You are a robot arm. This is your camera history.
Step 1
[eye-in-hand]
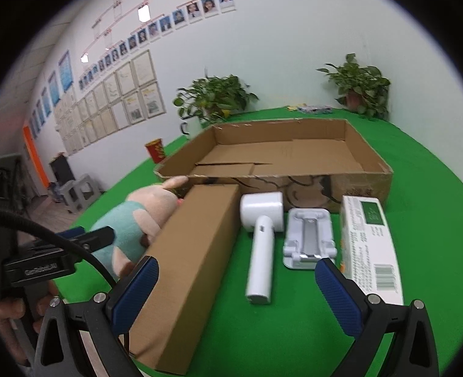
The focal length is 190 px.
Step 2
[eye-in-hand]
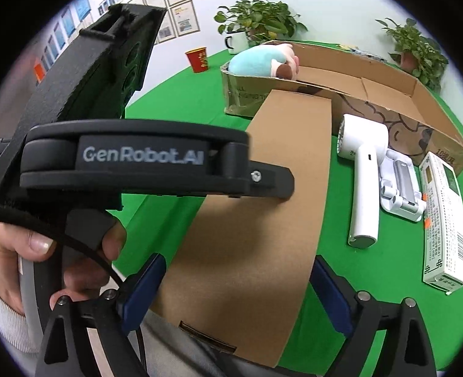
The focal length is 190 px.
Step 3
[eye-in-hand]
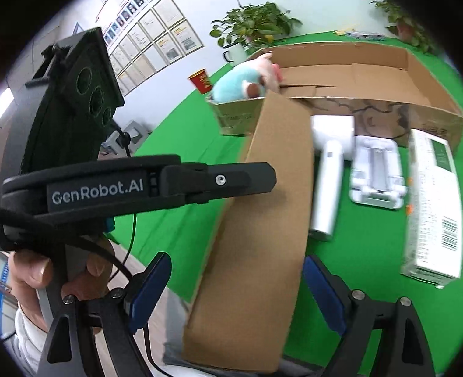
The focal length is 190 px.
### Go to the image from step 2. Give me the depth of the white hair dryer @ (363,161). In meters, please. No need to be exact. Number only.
0.15

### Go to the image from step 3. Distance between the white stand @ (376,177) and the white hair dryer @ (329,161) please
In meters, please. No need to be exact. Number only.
0.06

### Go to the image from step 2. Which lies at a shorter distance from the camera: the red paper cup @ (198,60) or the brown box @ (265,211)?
brown box

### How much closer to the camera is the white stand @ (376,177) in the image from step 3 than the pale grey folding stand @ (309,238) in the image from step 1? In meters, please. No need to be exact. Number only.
0.06

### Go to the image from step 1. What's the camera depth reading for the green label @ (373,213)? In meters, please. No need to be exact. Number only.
0.20

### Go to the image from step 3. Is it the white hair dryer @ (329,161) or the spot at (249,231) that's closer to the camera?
spot at (249,231)

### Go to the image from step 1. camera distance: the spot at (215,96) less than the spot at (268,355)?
no

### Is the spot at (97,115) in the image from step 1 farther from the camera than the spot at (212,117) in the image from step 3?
yes

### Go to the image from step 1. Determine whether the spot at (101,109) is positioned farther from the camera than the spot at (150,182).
yes

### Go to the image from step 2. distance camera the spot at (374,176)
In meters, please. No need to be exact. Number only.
0.14

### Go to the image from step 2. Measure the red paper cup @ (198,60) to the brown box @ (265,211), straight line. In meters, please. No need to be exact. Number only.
0.60

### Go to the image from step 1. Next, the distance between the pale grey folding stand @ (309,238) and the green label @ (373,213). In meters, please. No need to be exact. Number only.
0.10

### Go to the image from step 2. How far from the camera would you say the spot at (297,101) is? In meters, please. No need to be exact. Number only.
0.19

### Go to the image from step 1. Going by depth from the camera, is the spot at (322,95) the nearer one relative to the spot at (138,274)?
no

